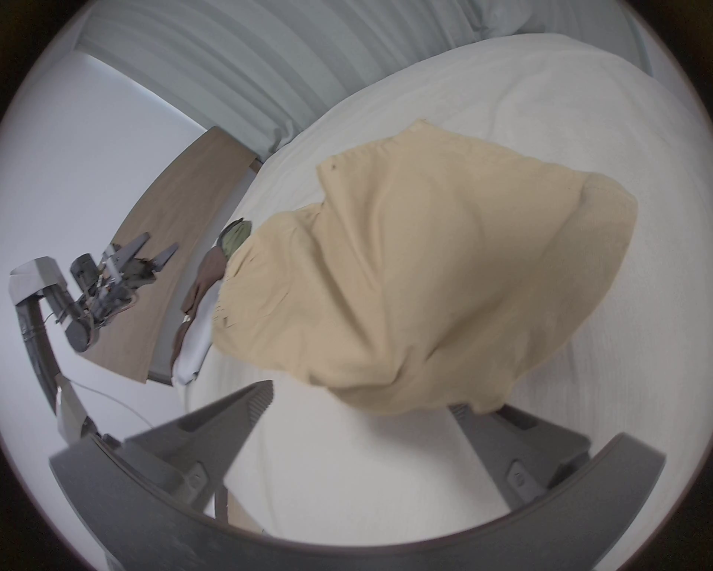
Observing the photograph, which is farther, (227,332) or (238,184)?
(238,184)

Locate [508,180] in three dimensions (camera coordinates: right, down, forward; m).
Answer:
(0.119, -0.082, 0.114)

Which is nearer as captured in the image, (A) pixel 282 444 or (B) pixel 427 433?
(B) pixel 427 433

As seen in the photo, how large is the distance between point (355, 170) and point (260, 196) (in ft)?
1.970

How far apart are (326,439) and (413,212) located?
19.3 centimetres

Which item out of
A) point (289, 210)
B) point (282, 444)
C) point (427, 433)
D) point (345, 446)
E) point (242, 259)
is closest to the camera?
point (427, 433)

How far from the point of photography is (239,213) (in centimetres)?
74.7

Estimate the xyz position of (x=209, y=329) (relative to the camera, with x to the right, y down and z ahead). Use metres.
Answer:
(-0.325, 0.097, 0.357)

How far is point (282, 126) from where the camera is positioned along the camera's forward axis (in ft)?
3.141

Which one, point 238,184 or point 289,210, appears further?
point 238,184

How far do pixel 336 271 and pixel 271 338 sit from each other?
0.277 feet

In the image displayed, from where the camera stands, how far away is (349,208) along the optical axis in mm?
171

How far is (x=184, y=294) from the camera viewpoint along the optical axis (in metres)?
0.726

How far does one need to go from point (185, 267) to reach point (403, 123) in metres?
1.048

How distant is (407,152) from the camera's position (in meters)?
0.182

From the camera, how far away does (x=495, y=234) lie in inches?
4.28

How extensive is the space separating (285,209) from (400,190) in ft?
0.948

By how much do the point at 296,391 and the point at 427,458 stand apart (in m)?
0.125

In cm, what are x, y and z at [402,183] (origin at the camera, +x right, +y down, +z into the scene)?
(4.5, -9.9, 17.1)

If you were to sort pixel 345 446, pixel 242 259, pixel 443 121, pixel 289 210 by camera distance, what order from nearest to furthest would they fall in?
pixel 345 446, pixel 443 121, pixel 242 259, pixel 289 210

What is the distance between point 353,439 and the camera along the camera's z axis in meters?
0.113

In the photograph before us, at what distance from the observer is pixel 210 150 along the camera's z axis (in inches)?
33.94

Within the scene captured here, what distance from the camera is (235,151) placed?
99.4cm
